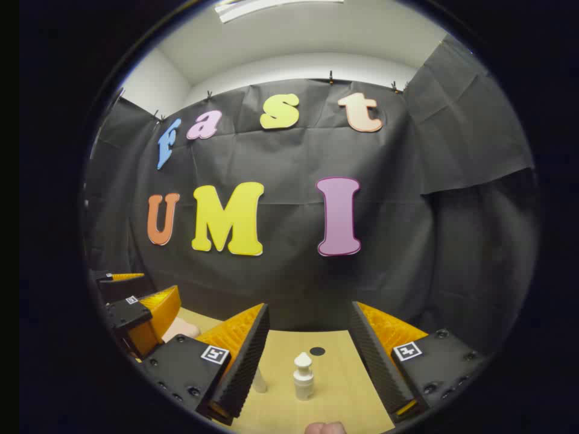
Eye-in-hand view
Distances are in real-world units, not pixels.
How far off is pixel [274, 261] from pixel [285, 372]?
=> 45.5cm
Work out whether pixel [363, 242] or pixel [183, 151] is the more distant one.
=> pixel [183, 151]
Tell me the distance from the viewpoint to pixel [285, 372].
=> 43.0cm
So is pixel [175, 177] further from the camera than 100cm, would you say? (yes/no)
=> no
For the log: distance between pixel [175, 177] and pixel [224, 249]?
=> 43.0cm
